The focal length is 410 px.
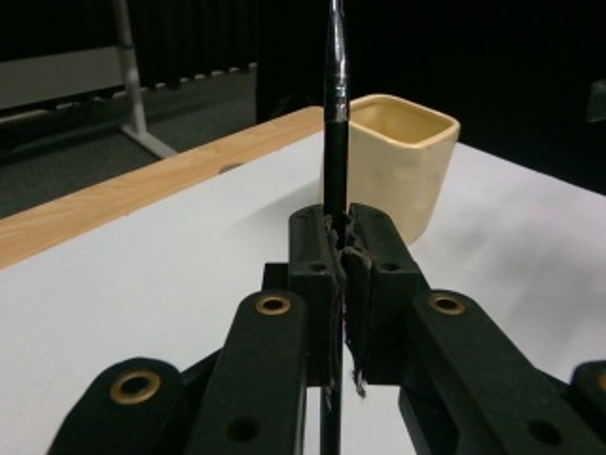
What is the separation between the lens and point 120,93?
2.097m

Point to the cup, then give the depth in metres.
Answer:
[402,162], 0.285 metres

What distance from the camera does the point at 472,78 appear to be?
0.869 meters

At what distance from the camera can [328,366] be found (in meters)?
0.081

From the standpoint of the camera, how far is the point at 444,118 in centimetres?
32.7

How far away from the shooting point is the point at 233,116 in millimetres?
2088

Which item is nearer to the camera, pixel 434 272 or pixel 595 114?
pixel 595 114

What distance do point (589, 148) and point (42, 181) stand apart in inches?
64.82

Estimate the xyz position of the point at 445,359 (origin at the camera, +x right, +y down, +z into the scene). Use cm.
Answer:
(2.1, 1.9, 6.0)

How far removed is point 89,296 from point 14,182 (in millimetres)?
1479

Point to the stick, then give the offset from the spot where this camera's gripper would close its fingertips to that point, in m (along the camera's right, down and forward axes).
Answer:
(334, 114), offset (-0.001, -0.033, -0.022)

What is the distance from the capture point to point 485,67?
0.839 m

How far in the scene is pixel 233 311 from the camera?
0.959 ft

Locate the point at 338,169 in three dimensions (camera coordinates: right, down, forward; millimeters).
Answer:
(8, -13, 94)

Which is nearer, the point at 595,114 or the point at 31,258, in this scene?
the point at 595,114

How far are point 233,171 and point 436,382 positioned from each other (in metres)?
0.407

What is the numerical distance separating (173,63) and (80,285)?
86.06 inches

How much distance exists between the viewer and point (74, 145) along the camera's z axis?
170.4cm

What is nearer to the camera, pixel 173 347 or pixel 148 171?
pixel 173 347
